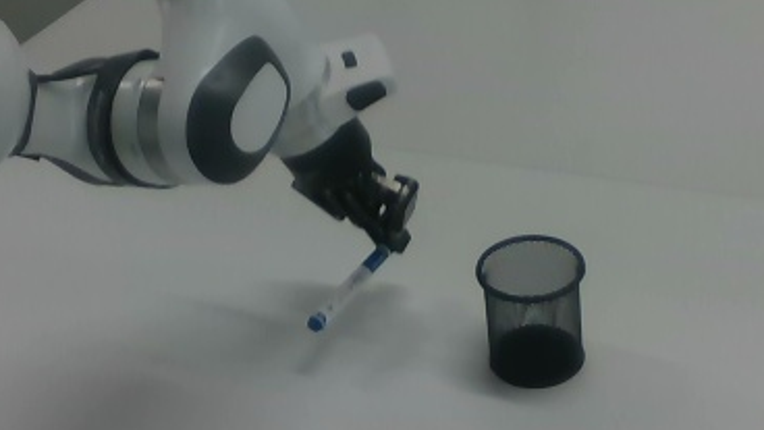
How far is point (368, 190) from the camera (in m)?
1.074
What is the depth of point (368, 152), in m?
1.061
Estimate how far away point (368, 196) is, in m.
1.084
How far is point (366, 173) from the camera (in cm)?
106.1
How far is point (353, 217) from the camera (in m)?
1.133
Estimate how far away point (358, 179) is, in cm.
106.7
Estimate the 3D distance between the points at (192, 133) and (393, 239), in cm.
31.1
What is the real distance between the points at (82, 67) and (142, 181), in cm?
10.2
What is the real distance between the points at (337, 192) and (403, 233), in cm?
8.0
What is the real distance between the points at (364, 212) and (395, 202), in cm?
4.5
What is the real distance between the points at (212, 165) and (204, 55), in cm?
7.9
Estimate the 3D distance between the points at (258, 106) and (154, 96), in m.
0.074
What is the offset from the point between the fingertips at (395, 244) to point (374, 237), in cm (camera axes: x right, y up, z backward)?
-1.9, 0.6, 1.4
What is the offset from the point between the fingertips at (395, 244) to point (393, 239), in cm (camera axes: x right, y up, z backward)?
-0.3, 0.4, 2.5
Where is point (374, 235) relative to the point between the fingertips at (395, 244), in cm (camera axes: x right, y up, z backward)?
-2.0, 0.8, 1.4
